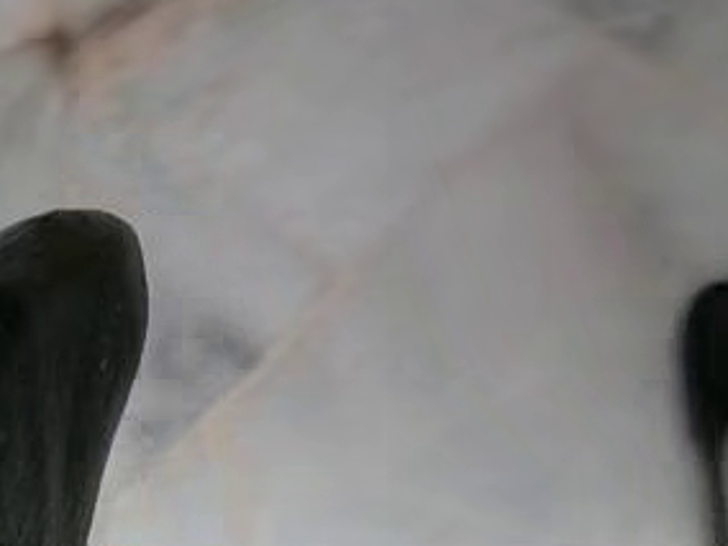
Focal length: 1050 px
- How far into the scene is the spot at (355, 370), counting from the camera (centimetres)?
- 68.0 centimetres
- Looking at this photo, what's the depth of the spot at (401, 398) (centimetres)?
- 67.4 centimetres
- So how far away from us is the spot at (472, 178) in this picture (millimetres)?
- 665 millimetres
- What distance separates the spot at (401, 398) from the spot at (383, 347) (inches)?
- 1.4 inches
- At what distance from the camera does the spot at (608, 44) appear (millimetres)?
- 649 millimetres
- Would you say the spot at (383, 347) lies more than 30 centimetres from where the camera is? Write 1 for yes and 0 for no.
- 1
